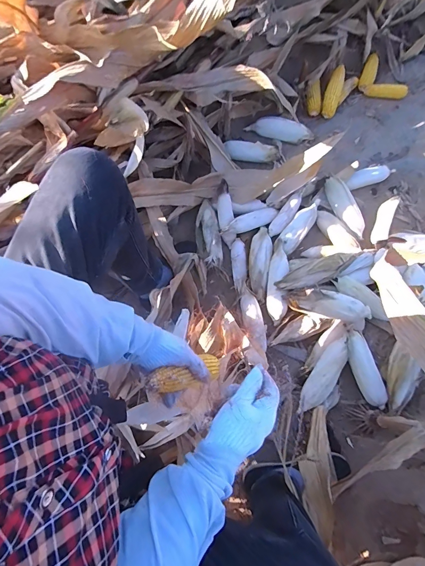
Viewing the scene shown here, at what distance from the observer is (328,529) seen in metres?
0.61

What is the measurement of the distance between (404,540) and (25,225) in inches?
37.34

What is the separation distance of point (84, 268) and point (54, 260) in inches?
1.83

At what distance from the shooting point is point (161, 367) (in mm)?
544

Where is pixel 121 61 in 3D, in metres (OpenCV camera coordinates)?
(-0.199, -0.481, 0.711)

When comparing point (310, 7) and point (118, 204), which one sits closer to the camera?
point (118, 204)

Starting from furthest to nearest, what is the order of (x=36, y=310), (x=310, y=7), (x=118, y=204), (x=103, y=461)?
1. (x=310, y=7)
2. (x=118, y=204)
3. (x=36, y=310)
4. (x=103, y=461)

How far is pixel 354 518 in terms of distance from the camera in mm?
724

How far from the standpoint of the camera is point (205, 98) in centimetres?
98.0

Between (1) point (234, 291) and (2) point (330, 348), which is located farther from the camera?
(1) point (234, 291)

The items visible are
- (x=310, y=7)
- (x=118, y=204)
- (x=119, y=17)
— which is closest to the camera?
(x=118, y=204)

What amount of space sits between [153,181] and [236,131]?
1.472 feet

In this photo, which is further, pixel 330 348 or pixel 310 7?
pixel 310 7

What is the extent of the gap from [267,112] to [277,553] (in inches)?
47.10

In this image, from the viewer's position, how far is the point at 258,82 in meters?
0.90

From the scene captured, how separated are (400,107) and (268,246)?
796 millimetres

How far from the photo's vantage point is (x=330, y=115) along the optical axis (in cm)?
117.9

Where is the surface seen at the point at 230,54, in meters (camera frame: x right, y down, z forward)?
(0.058, -0.724, 1.035)

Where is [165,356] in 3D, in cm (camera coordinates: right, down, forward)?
(-7.8, 12.2, 53.9)

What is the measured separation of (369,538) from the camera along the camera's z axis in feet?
2.30

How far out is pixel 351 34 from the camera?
3.904 ft

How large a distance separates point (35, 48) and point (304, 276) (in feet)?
2.66

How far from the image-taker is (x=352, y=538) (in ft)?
2.30
